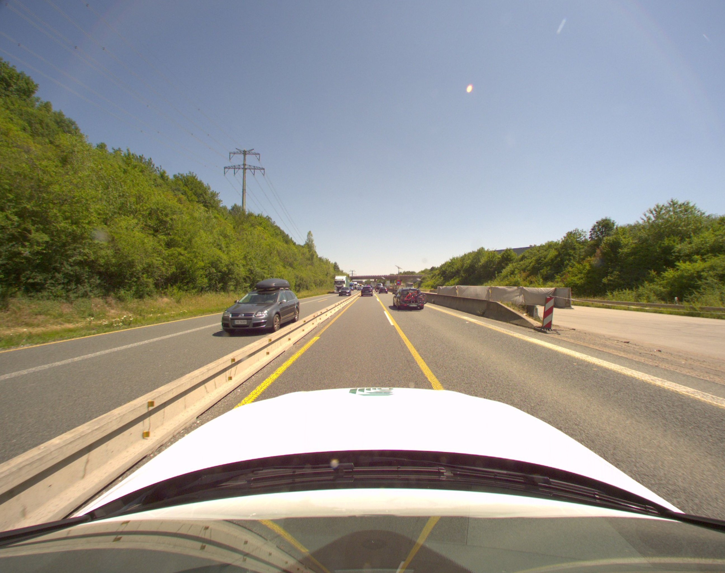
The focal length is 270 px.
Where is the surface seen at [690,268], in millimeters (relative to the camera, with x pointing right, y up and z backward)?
(27476, 1412, -23065)

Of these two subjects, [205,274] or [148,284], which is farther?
[205,274]

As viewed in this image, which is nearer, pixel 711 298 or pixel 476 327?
pixel 476 327

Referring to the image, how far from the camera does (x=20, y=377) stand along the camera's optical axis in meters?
4.72

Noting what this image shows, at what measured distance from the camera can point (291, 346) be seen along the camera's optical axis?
6.92m

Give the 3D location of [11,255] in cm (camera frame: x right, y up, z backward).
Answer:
(-1289, 106, -983)

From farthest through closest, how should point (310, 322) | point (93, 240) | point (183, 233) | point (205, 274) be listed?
1. point (205, 274)
2. point (183, 233)
3. point (93, 240)
4. point (310, 322)

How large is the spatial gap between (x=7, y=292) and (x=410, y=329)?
48.1 feet

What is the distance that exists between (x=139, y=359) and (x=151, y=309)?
10789 mm

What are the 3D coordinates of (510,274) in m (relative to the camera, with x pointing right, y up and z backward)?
(32.61, 2.27, -61.92)

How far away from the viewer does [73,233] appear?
1137 cm

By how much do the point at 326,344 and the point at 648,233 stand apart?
40013 mm

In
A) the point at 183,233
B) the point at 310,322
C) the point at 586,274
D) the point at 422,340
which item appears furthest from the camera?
the point at 586,274

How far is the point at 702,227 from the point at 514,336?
36.6m

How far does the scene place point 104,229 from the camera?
13.0m

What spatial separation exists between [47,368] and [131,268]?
12.5 m

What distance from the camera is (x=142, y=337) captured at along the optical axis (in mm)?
8625

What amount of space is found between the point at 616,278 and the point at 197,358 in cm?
4181

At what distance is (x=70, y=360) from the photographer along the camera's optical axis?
5905 millimetres

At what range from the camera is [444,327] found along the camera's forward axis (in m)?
9.94

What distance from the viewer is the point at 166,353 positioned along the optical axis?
6.40m

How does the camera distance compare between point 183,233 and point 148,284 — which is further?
point 183,233

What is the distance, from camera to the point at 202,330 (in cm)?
990
